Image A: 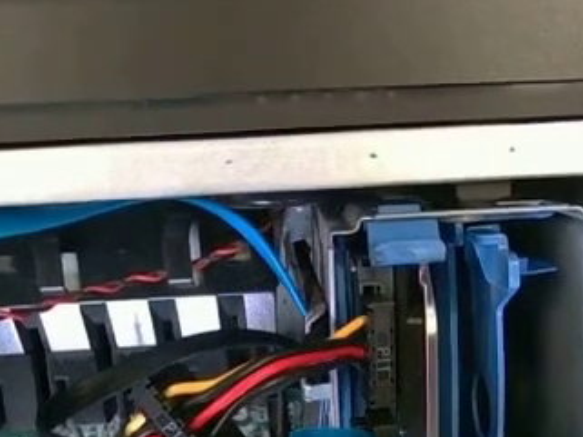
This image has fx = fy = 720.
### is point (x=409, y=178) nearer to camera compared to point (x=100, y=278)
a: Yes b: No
a: Yes

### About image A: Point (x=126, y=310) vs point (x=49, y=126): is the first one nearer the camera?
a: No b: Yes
a: No

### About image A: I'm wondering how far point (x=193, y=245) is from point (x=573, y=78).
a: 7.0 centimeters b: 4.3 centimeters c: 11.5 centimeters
c: 11.5 centimeters

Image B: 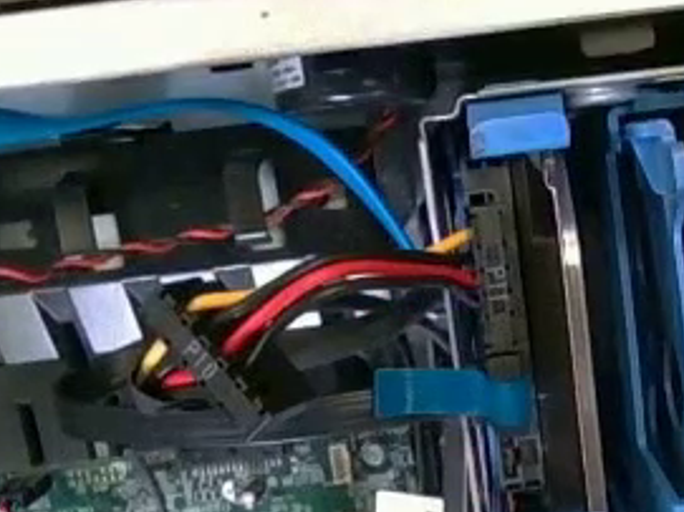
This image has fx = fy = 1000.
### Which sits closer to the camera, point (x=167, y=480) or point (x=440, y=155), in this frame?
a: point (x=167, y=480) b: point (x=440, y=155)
b: point (x=440, y=155)

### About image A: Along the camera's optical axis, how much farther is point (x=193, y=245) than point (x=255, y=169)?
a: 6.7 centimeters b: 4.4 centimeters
a: 6.7 centimeters

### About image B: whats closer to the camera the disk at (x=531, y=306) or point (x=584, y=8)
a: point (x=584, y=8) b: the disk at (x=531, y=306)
a: point (x=584, y=8)

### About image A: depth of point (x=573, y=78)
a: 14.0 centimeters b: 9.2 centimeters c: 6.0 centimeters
a: 14.0 centimeters

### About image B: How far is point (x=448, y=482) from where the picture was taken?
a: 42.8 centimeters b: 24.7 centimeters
b: 24.7 centimeters

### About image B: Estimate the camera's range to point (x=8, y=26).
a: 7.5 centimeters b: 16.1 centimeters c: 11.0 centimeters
b: 16.1 centimeters

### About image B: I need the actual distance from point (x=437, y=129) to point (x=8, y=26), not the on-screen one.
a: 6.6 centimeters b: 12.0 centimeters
a: 6.6 centimeters

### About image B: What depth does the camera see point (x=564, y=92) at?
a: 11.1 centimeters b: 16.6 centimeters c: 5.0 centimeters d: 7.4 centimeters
b: 16.6 centimeters

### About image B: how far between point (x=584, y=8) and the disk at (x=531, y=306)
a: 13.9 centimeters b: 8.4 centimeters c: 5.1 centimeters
c: 5.1 centimeters

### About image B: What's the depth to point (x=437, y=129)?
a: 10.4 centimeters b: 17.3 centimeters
b: 17.3 centimeters

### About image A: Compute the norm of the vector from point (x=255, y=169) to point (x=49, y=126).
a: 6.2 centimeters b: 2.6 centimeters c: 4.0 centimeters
c: 4.0 centimeters

